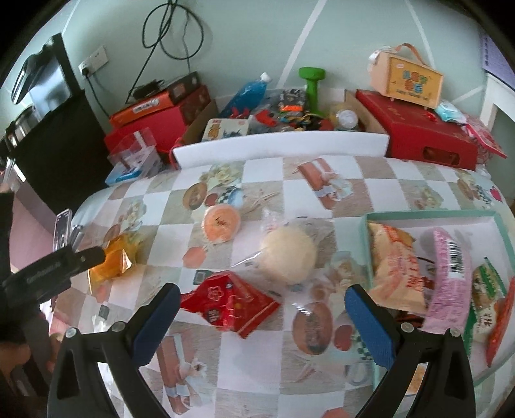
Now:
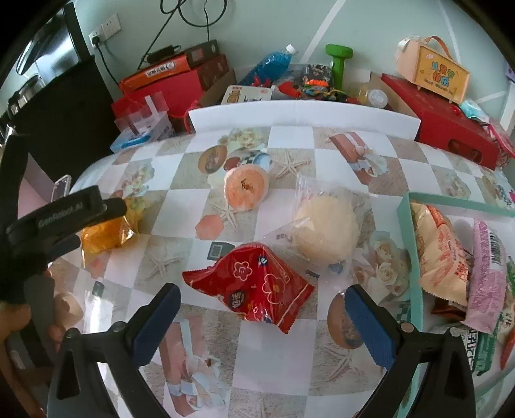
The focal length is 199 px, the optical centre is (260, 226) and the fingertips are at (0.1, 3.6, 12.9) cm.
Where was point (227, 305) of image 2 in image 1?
[206, 320]
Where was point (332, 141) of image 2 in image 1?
[300, 171]
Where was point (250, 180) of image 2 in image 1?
[224, 217]
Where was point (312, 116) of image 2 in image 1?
[283, 147]
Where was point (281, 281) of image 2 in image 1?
[243, 300]
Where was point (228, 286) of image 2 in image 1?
[205, 305]
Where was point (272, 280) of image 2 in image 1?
[235, 300]
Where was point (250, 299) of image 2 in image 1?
[223, 315]
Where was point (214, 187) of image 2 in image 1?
[197, 222]
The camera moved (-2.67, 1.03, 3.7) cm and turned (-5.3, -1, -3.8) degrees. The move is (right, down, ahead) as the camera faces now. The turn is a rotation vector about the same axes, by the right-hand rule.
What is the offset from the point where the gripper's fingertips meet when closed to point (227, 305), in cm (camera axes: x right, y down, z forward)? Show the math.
Match in image 1: (206, 320)
Lens distortion: too large to triangulate
Depth ~ 12.2 cm
Right of the camera ~ -2.2 cm
Down from the camera ~ 5.2 cm
Offset = (right, down, depth) - fingertips = (-2.2, 5.2, 12.2) - (0.1, 3.6, 12.9) = (-2.3, 1.6, -0.7) cm
Between the fingers? maybe
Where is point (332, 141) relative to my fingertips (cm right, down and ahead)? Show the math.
Match in image 1: (300, 171)
Lens distortion: too large to triangulate
Depth ~ 23.9 cm
Right of the camera ~ 9.8 cm
Down from the camera ~ -11.5 cm
Offset = (right, down, depth) - fingertips = (9.8, -11.5, 23.9) - (0.1, 3.6, 12.9) = (9.7, -15.1, 11.0) cm
Between the fingers? no
